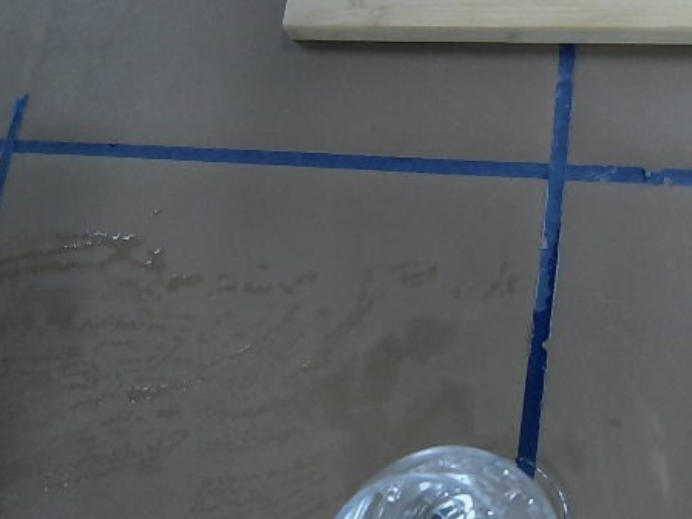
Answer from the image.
camera proximity the spot at pixel column 198, row 430 vs the spot at pixel column 62, row 213 ... spot at pixel column 198, row 430
sensor-to-spot at pixel column 386, row 400 distance (millimetres) ... 413
further back: the spot at pixel column 334, row 133 or the spot at pixel column 390, row 451 ... spot at pixel column 334, row 133
measured depth of the spot at pixel column 467, row 356 (millimetres) ... 405
true distance the spot at pixel column 467, row 356 to the spot at pixel column 198, row 430 (millimetres) ... 172
